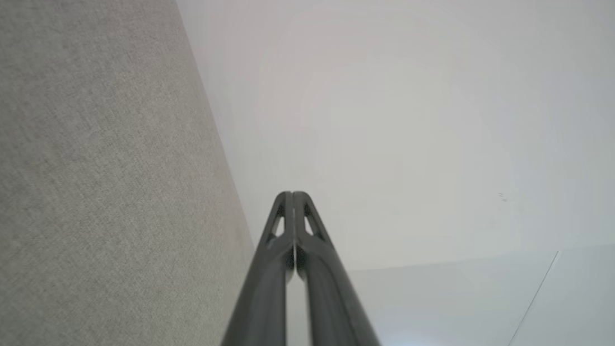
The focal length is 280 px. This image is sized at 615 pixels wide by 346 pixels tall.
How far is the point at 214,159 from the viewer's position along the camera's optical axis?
14.43 inches

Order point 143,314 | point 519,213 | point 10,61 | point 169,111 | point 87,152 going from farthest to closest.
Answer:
point 519,213
point 169,111
point 143,314
point 87,152
point 10,61

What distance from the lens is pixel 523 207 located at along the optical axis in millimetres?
639

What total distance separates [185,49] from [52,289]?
283 millimetres

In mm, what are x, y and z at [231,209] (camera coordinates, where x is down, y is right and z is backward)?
(53, -112, -407)

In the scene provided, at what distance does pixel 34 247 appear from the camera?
0.133m

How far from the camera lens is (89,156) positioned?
169 mm

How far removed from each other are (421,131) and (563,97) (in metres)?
0.246

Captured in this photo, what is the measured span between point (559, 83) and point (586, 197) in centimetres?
31.5

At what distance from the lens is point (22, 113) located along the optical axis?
12.9 centimetres

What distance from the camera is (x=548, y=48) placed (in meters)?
0.443

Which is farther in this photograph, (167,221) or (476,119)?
(476,119)

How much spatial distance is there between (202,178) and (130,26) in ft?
0.555

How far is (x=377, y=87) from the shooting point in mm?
522

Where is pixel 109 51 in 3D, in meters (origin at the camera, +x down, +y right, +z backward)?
(-0.093, -0.151, -0.194)

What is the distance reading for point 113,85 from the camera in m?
0.196

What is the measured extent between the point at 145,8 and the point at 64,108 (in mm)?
155

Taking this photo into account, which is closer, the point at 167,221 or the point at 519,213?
the point at 167,221

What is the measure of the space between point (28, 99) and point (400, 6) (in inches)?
19.66

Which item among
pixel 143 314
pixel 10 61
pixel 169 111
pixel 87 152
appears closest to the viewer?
pixel 10 61

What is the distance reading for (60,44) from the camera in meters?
0.153

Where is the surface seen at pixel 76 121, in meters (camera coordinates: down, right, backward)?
(-0.032, -0.146, -0.162)

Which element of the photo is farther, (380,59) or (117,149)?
(380,59)
